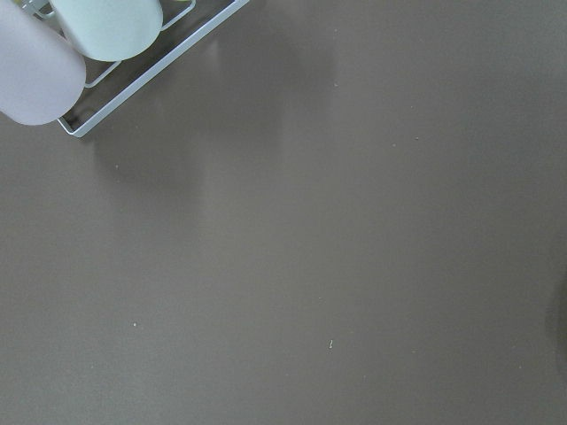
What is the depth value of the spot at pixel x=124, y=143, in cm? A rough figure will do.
40
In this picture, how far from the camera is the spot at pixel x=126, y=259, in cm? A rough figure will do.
40
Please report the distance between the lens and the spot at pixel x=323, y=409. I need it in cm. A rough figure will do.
38
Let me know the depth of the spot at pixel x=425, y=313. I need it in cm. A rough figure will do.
38
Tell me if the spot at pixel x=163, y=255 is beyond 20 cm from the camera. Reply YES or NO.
YES
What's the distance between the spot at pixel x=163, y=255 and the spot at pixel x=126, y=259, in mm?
37
